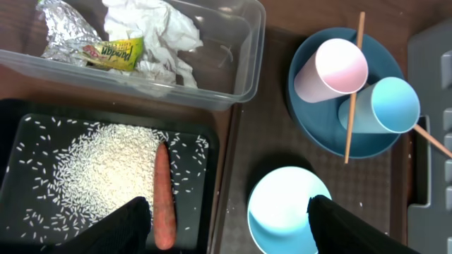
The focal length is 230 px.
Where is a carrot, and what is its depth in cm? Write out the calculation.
Location: (164, 214)
Opposite edges: (153, 196), (172, 196)
Span in pixels = 172 − 153 = 19 px
Actual span ≈ 2.4 cm
Distance = focal length × actual span / span in pixels = 230 × 2.4 / 19 = 29.1 cm
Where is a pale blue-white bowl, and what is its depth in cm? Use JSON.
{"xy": [289, 185], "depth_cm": 33.9}
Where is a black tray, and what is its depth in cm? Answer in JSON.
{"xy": [19, 130], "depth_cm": 28.9}
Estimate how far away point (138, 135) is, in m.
0.315
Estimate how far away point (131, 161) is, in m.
0.306
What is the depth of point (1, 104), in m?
0.274
